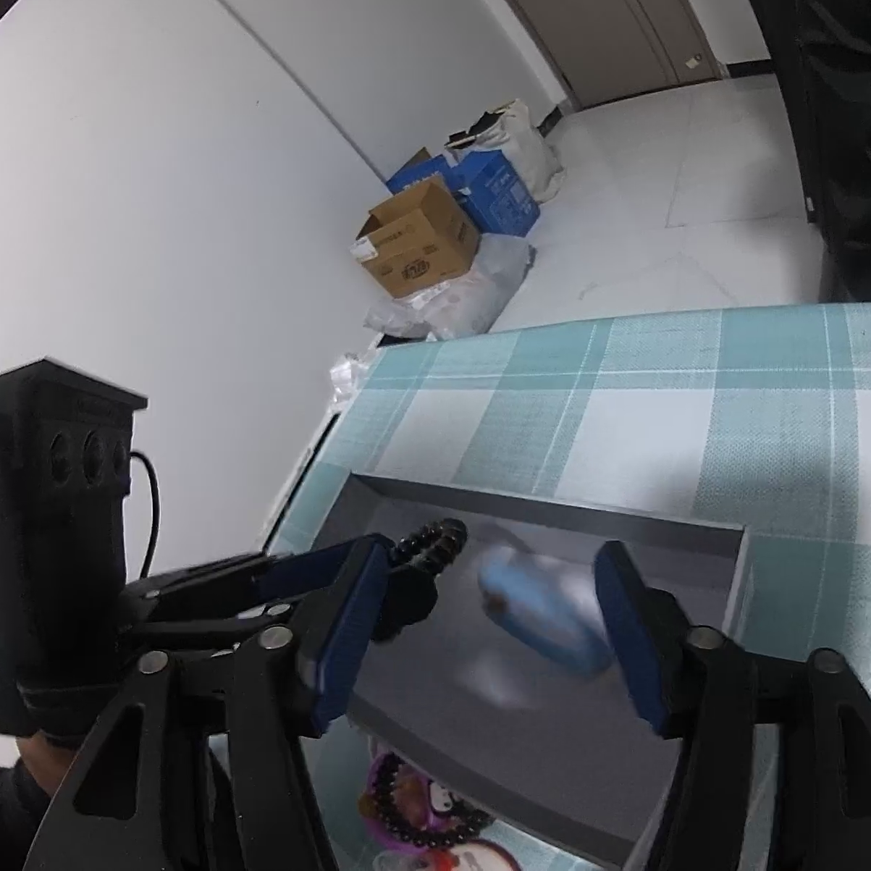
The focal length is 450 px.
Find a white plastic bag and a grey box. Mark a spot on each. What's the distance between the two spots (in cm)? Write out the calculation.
White plastic bag: pixel (460, 307), depth ≈ 102.6 cm
Grey box: pixel (549, 748), depth ≈ 13.6 cm
Difference across the image ≈ 42.5 cm
Depth difference = 102.6 - 13.6 = 89.0 cm
Distance = √(difference across the image² + depth difference²) = √(42.5² + 89.0²) = 98.6 cm
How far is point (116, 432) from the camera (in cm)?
13.4
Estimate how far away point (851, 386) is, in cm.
15.4
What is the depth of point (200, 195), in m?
0.773
